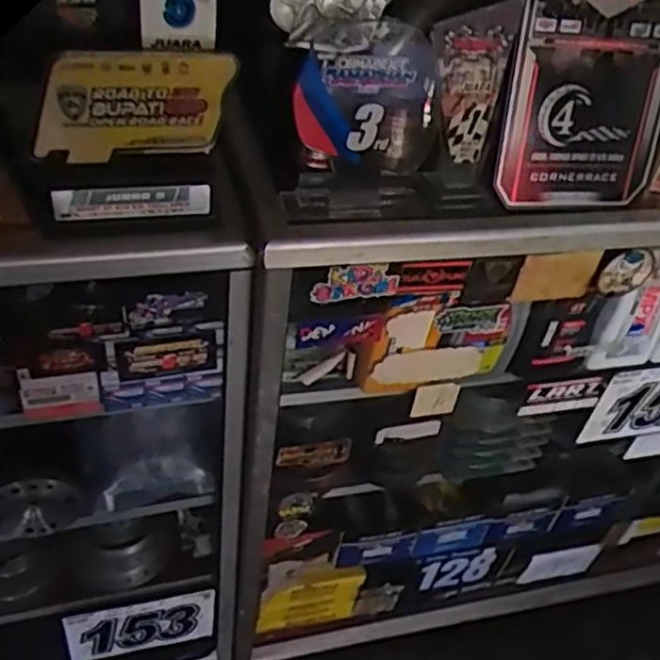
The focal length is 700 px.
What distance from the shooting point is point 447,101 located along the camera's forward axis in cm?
68.4

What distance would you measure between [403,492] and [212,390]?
41.1 centimetres

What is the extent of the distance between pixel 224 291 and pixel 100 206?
0.491ft

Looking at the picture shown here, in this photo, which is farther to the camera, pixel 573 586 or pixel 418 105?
pixel 573 586

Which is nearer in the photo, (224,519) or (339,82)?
(339,82)

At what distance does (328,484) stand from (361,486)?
0.340 ft

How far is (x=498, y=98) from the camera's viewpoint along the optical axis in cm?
70.0

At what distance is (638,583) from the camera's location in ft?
4.96

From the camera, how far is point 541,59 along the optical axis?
69.0 centimetres

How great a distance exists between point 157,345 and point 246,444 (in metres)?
0.19

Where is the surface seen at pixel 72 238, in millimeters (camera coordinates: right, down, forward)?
(-262, -94, 707)

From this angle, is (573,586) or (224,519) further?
(573,586)

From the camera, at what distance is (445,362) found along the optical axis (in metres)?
0.85

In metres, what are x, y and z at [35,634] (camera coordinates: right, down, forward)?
(-0.468, 0.483, 1.111)

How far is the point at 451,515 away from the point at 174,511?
1.457 feet

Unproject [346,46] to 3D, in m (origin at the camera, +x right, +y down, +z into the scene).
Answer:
(0.016, -0.281, 0.693)

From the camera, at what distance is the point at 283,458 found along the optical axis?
2.963ft

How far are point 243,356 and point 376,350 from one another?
153 mm

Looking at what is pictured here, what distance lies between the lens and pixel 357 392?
87.7 centimetres

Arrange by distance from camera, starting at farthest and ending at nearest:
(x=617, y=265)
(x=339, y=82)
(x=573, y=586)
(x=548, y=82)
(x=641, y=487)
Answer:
(x=573, y=586)
(x=641, y=487)
(x=617, y=265)
(x=548, y=82)
(x=339, y=82)

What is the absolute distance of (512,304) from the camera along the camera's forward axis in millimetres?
818

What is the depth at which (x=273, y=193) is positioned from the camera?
0.75m

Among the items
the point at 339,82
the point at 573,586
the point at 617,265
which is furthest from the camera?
the point at 573,586
